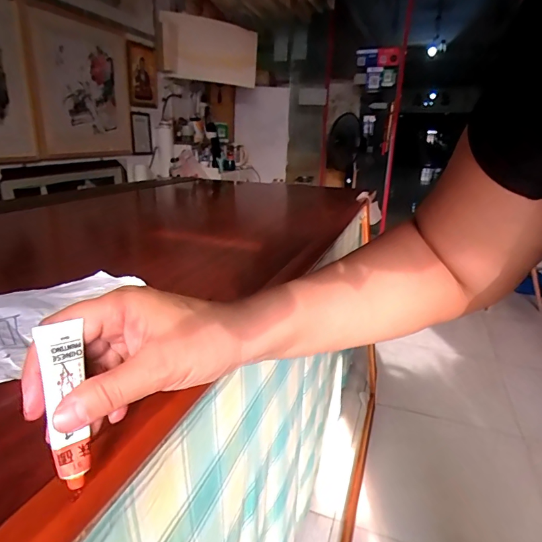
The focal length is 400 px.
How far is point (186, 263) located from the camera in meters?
0.81

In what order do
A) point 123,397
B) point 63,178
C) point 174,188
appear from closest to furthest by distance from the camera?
1. point 123,397
2. point 63,178
3. point 174,188

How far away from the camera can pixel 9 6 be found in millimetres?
1989

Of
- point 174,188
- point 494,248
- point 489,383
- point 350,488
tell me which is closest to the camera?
point 494,248

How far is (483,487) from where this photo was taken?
4.573 feet

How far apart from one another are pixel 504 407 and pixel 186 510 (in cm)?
175.1

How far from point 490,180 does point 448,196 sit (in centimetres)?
3.2

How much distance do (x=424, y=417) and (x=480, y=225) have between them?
1526 mm

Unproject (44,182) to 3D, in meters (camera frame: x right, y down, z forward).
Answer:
(-1.285, -0.501, 2.256)

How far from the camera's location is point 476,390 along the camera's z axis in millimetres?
1778

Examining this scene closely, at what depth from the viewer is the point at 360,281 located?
1.002 feet

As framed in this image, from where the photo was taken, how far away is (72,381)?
216 millimetres

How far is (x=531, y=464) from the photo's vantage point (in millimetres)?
1496

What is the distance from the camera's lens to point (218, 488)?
484mm

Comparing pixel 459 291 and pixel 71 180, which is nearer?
pixel 459 291

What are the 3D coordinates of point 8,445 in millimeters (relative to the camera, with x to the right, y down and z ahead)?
(-217, 144, 329)

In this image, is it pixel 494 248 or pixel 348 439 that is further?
pixel 348 439

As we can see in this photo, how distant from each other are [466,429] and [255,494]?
50.49 inches

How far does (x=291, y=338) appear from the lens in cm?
27.7

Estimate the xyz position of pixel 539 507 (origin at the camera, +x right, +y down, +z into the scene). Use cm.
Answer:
(90.2, 79.6, 133.5)

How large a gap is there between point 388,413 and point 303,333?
56.95 inches

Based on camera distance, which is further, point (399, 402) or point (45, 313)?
point (399, 402)

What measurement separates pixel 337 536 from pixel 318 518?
0.07 m
